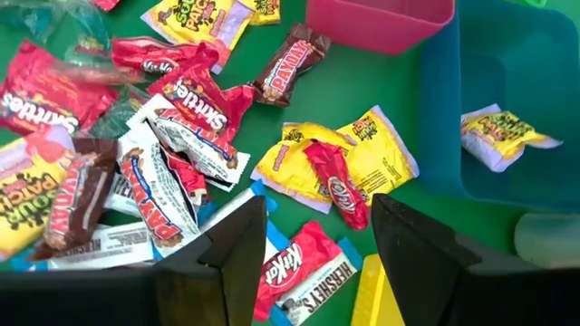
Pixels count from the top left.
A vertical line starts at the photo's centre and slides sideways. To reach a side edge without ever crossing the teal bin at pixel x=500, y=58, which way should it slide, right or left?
left
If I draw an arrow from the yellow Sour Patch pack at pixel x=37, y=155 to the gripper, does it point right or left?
right
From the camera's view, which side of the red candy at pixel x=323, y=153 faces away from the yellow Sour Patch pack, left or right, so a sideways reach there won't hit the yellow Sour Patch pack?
right
